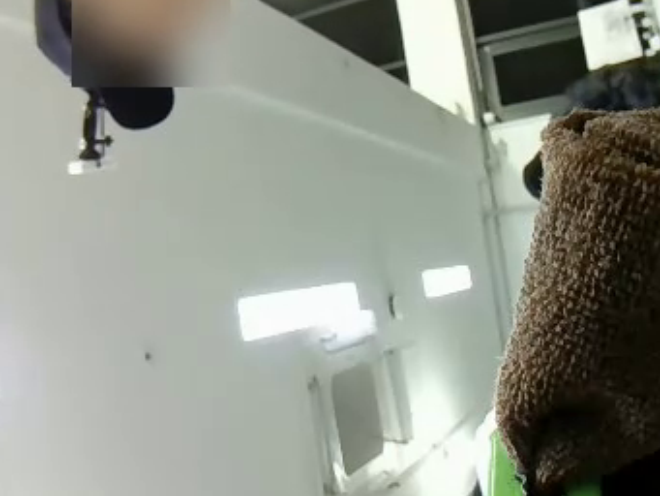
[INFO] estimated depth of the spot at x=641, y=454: 11 cm
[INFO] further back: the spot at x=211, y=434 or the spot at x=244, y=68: the spot at x=244, y=68
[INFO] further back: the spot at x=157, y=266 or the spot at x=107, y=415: the spot at x=157, y=266
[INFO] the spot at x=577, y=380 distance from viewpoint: 11 cm
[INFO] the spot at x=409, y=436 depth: 392 cm
